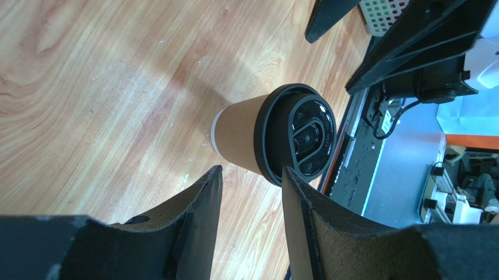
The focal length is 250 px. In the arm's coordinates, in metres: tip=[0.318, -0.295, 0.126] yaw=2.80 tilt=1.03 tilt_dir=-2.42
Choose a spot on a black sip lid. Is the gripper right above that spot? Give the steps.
Black sip lid: at (295, 125)
Where the gripper would land: (174, 158)
Error right in the image ≈ 0.053 m
Error up in the image ≈ 0.030 m
Image right, in the arm's axes = (cos(yaw), sin(yaw)) = (cos(2.80), sin(2.80)) = (-0.942, 0.335)
Image up, in the arm's axes = (-sin(yaw), cos(yaw)) = (-0.335, -0.942)
Move = error right × image right + error up × image up = 0.053 × (-0.942, 0.335) + 0.030 × (-0.335, -0.942) = (-0.060, -0.011) m
Goal = tip + move = (0.318, -0.295) + (-0.060, -0.011) = (0.258, -0.306) m
Distance to move = √((-0.060)² + (-0.011)²) = 0.061 m
Lined up (within 0.02 m)? 0.061 ≥ 0.02, so no
